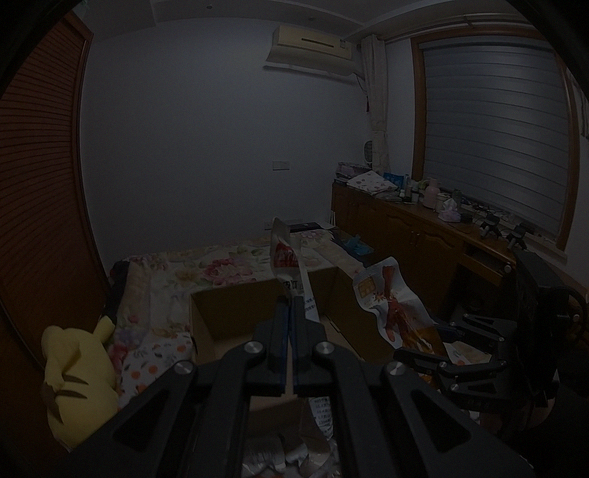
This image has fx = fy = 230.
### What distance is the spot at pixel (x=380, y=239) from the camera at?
That's 1.85 metres.

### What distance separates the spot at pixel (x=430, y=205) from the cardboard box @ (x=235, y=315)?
Around 1.72 metres, point to point.

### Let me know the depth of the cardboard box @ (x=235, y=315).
Its depth is about 0.42 metres.

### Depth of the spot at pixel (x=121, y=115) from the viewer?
Its depth is about 1.28 metres.

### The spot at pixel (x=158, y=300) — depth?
0.89 metres.

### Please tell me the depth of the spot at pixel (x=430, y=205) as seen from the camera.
1.55 metres.

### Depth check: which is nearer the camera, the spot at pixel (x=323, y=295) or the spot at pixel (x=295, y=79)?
The spot at pixel (x=323, y=295), I think.

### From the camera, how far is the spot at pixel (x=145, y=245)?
Roughly 1.86 metres from the viewpoint.

